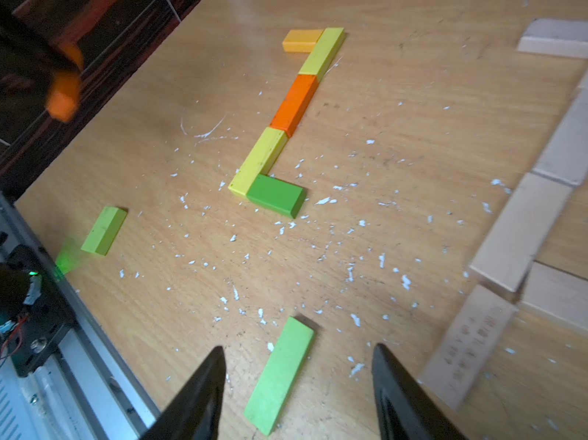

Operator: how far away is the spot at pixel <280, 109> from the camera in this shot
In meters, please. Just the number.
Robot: 0.316
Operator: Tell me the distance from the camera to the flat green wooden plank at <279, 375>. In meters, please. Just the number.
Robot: 0.192
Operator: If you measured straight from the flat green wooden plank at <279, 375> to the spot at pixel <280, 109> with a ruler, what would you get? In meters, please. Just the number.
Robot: 0.275
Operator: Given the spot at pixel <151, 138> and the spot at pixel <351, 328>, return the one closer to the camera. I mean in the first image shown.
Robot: spot at pixel <351, 328>
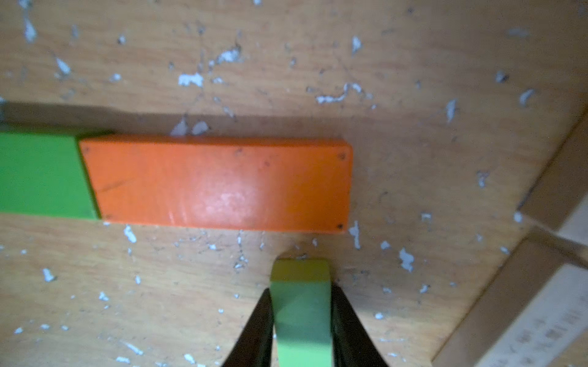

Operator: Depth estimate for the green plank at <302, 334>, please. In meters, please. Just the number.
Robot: 0.089
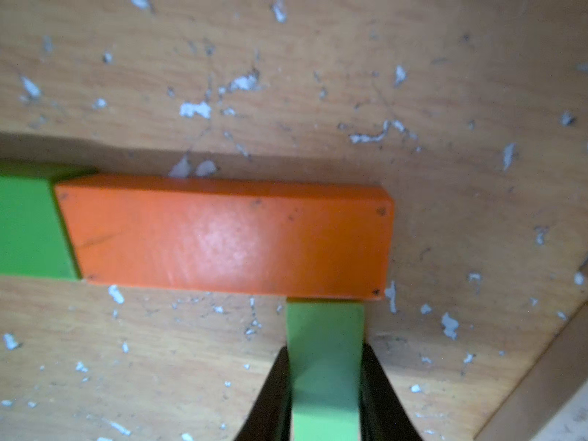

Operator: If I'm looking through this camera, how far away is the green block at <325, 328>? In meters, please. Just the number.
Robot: 0.079
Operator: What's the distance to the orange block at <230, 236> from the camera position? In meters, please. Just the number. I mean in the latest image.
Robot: 0.069
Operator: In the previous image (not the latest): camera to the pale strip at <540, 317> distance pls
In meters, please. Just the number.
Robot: 0.076
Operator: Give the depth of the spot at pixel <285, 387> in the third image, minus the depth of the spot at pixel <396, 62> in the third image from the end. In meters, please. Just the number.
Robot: -0.229
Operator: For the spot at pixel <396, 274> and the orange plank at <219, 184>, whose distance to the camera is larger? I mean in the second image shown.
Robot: spot at pixel <396, 274>
